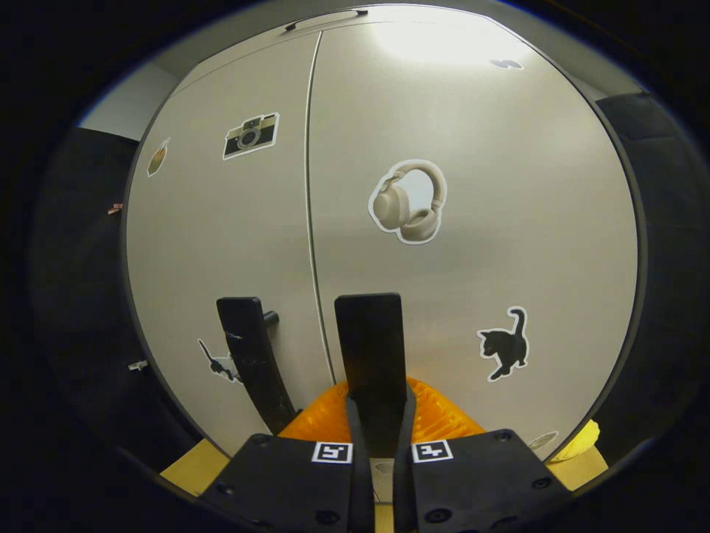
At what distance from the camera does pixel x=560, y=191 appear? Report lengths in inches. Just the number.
4.1

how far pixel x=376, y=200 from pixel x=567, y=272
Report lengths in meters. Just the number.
0.136

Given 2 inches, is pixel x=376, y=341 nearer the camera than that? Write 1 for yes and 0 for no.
0

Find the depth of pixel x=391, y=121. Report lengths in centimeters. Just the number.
12.2

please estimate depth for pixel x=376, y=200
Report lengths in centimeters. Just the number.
12.9

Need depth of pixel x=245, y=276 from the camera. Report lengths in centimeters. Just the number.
14.9

